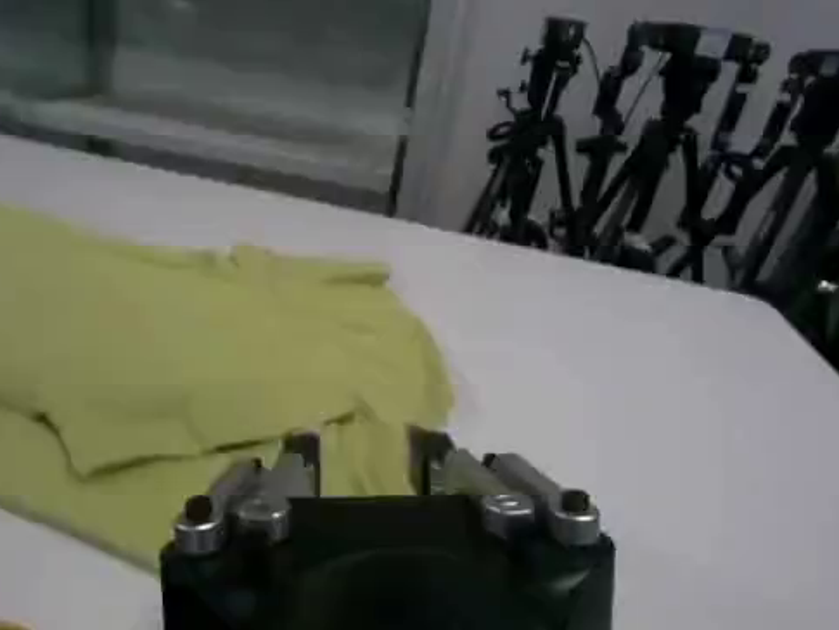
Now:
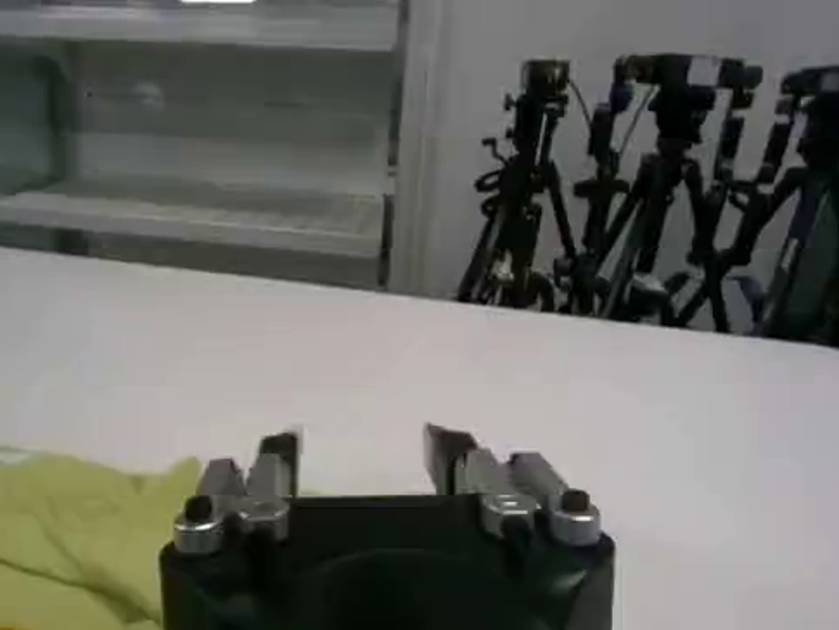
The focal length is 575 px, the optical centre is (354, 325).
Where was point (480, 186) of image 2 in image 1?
[491, 134]
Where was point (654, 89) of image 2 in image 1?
[665, 56]
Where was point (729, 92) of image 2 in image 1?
[735, 66]
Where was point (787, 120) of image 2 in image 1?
[789, 99]
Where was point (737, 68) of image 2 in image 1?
[746, 43]
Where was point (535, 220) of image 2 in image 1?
[535, 172]
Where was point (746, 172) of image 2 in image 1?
[743, 145]
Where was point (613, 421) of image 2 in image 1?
[553, 328]
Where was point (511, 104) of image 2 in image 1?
[527, 58]
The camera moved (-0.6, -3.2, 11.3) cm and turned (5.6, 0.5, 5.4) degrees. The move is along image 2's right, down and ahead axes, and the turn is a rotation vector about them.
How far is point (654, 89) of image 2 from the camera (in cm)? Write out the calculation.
Match in image 1: (665, 56)
Lens distortion: small
With the camera's turn undone = (665, 56) rotated by (-5.6, -0.5, -5.4) degrees = (623, 97)
Disparity in x = 623 − 654 = -31 px
Pixels from centre = 623 − 354 = 269 px
Depth = (focal length × move right − pixels from centre × move ahead) / disparity = (575 × (-0.6) − 269 × 11.3) / (-31) = (-345 − 3039.7) / (-31) = -3384.7 / (-31) = 109.2 cm
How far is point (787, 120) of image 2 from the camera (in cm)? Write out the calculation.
Match in image 1: (789, 99)
Lens distortion: small
With the camera's turn undone = (789, 99) rotated by (-5.6, -0.5, -5.4) degrees = (746, 125)
Disparity in x = 746 − 787 = -41 px
Pixels from centre = 746 − 354 = 392 px
Depth = (focal length × move right − pixels from centre × move ahead) / disparity = (575 × (-0.6) − 392 × 11.3) / (-41) = (-345 − 4429.6) / (-41) = -4774.6 / (-41) = 116.5 cm
